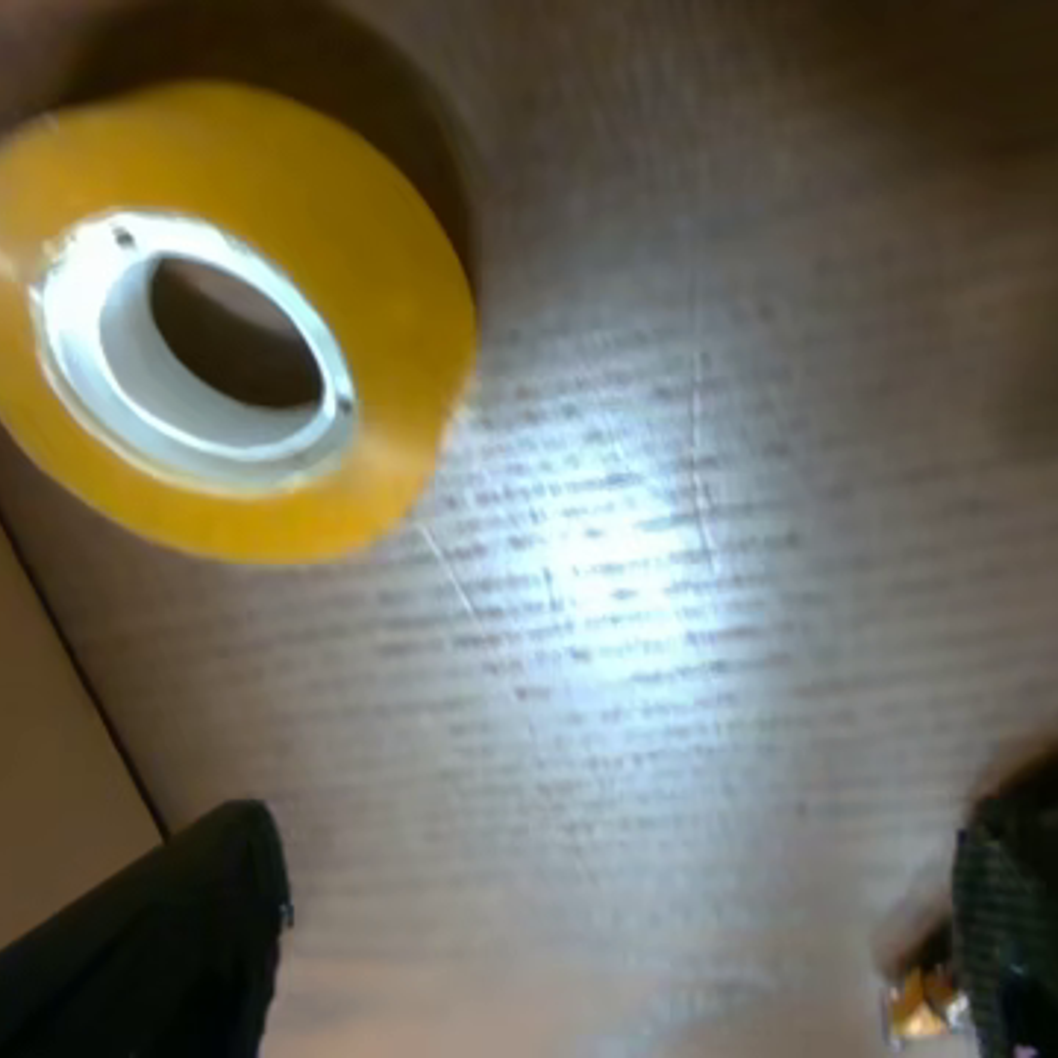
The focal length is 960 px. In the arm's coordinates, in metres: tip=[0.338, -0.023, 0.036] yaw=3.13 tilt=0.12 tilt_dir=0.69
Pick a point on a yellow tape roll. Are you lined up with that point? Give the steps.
Yellow tape roll: at (357, 409)
Where the gripper would land: (647, 596)
Gap right in the image ~ -0.032 m
Gap up in the image ~ 0.035 m
Image right, in the arm's axes = (cos(yaw), sin(yaw)) = (cos(3.13), sin(3.13)) = (-1.000, 0.012)
Image up, in the arm's axes = (-sin(yaw), cos(yaw)) = (-0.012, -1.000)
Move = gap right * image right + gap up * image up = -0.032 * (-1.000, 0.012) + 0.035 * (-0.012, -1.000) = (0.032, -0.035) m
New position = tip + move = (0.338, -0.023) + (0.032, -0.035) = (0.370, -0.058) m
Distance to move = sqrt(0.032**2 + (-0.035)**2) = 0.047 m
Lined up (within 0.02 m)? 0.047 >= 0.02, so no
